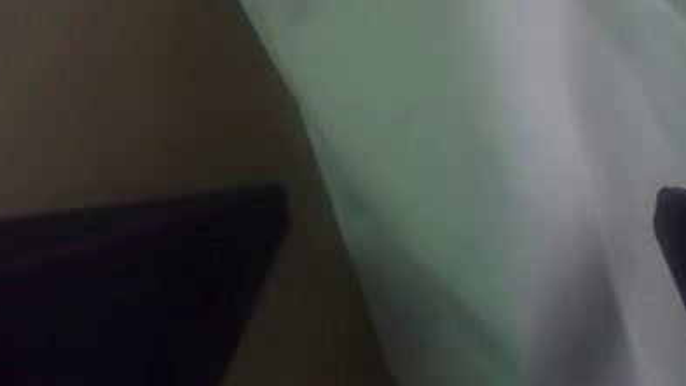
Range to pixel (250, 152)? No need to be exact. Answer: 5 in
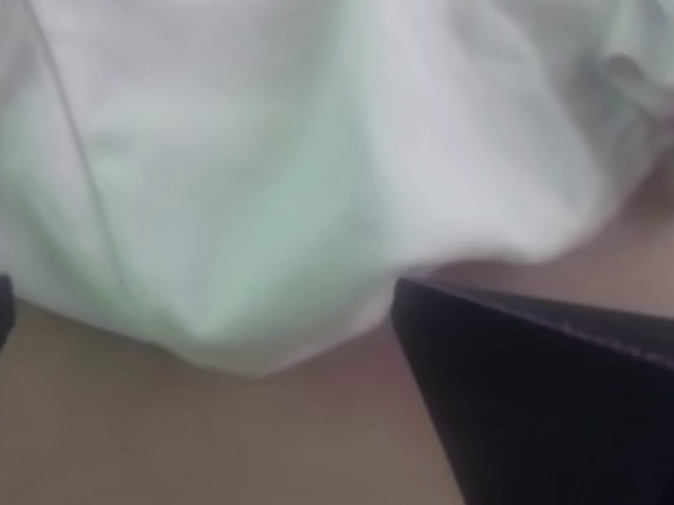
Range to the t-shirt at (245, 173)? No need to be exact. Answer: 7 in
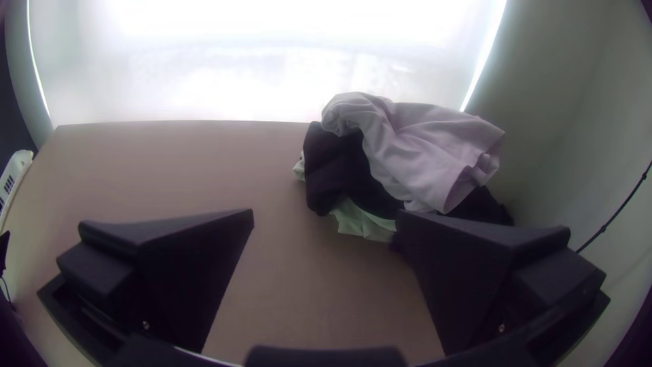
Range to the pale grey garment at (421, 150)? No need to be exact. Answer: 11 in
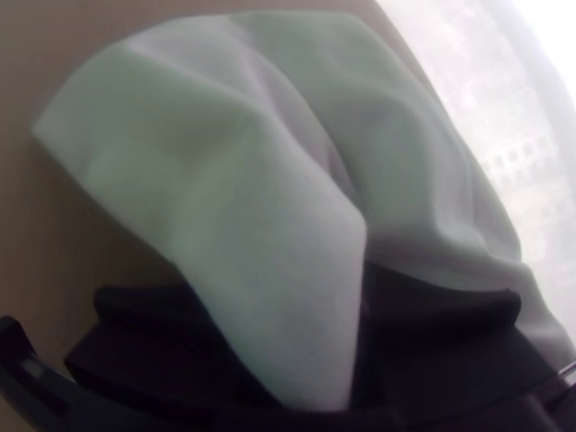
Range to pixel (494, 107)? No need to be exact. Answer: 12 in
